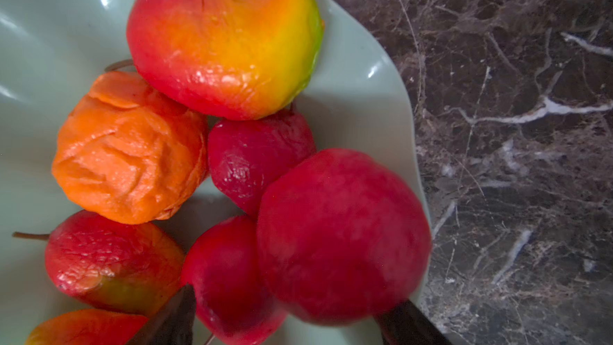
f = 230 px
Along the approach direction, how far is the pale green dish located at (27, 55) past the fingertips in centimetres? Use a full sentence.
In the pointing direction, the distance still to close between the jaws and the pale green dish located at (27, 55) is 6.0 cm.
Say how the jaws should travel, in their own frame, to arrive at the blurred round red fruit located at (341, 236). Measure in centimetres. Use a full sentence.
The displacement from the fingertips to the blurred round red fruit located at (341, 236) in the end-effector frame is 1.7 cm to the right, 3.5 cm up and 0.7 cm back.
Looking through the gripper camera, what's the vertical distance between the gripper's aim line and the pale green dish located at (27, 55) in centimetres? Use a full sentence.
In the eye-in-hand camera, the up/down gap between the gripper's aim and the pale green dish located at (27, 55) is 8.0 cm up.
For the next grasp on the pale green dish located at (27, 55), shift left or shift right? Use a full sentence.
From the hand's current position, the pale green dish located at (27, 55) is to the left.
